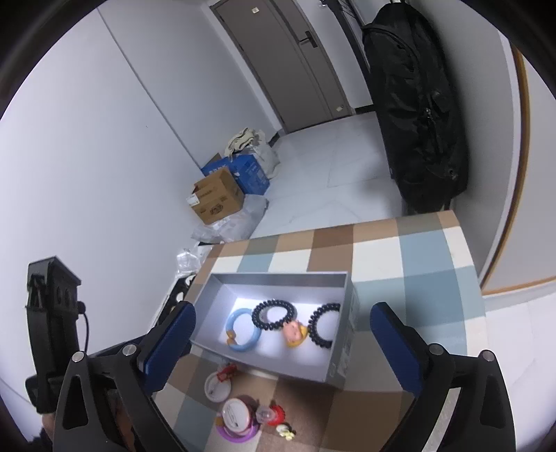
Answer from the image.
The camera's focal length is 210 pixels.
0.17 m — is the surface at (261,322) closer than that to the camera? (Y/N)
N
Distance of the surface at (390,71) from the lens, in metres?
About 0.231 m
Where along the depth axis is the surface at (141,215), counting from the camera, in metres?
About 0.932 m
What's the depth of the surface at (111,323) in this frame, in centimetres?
About 70.5 cm
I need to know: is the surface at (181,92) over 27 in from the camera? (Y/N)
Y
